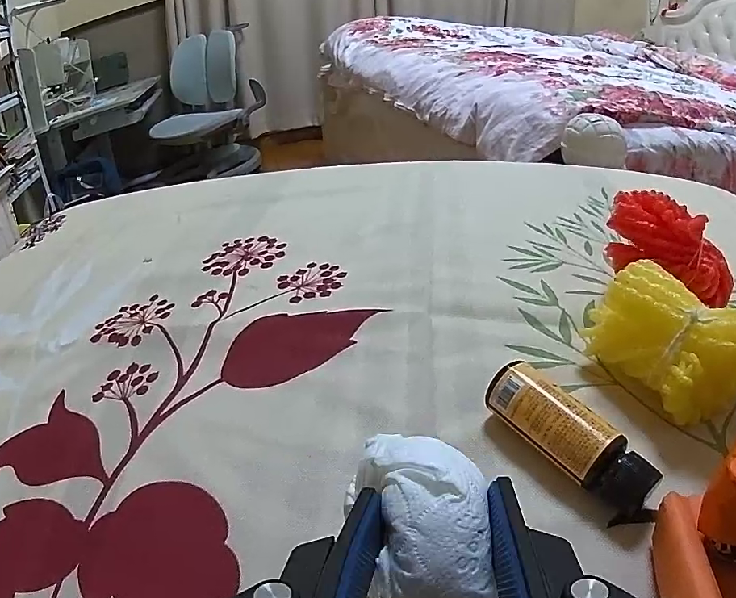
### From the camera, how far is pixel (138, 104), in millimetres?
Estimated at 1913 mm.

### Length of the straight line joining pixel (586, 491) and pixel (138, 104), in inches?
About 89.9 in.

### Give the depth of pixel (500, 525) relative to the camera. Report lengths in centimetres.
Roughly 9.3 cm.

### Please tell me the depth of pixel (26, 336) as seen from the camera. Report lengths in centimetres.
Approximately 27.8 cm.

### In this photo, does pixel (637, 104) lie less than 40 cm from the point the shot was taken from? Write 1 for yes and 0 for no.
0

